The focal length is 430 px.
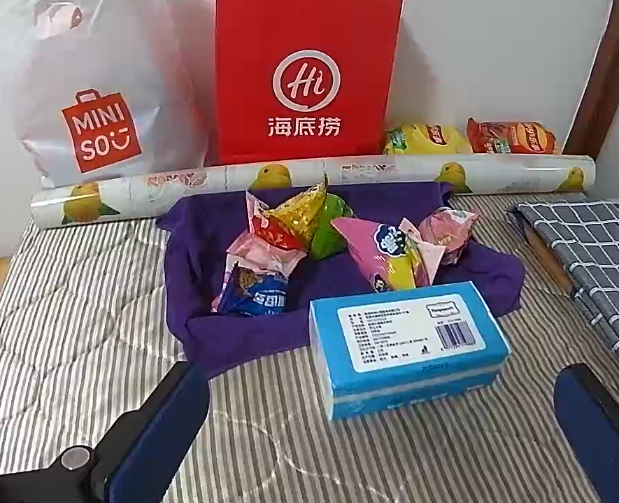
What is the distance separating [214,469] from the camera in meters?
0.30

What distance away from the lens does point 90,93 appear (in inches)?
17.03

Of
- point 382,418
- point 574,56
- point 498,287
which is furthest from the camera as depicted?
point 574,56

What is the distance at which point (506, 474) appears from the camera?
0.29m

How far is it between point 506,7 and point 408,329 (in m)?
0.56

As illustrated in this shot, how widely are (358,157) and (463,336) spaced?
0.30m

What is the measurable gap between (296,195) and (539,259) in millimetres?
320

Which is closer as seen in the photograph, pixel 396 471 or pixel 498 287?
pixel 396 471

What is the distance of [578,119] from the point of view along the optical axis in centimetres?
71.6

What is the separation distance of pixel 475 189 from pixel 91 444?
0.57 m

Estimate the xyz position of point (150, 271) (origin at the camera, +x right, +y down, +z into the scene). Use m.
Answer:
(-0.180, 0.023, 0.464)

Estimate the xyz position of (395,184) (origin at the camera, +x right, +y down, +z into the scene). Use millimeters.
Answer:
(112, -88, 552)

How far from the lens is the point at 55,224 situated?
0.49m

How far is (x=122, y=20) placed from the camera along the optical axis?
381 mm

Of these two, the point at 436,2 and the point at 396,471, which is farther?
the point at 436,2

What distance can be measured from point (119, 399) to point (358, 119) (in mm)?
436

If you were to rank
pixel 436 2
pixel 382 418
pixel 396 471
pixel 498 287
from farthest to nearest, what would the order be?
1. pixel 436 2
2. pixel 498 287
3. pixel 382 418
4. pixel 396 471

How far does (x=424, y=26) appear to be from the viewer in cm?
57.5

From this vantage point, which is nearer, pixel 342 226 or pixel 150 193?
pixel 342 226

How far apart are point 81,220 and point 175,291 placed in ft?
0.71

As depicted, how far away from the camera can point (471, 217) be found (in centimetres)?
45.4

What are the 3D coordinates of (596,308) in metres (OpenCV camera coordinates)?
(0.322, 0.067, 0.406)

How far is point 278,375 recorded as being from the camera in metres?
0.37
